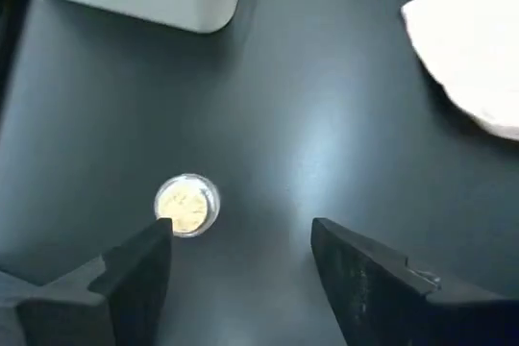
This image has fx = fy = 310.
**Question:** In this wrist-cam shot, is the jar at pixel (186,204) on the left or the right side of the fingers?
**Answer:** left

**Question:** Give the along-axis distance from the fingertip plane to the jar at pixel (186,204). Answer in millimeters.
**Answer:** 73

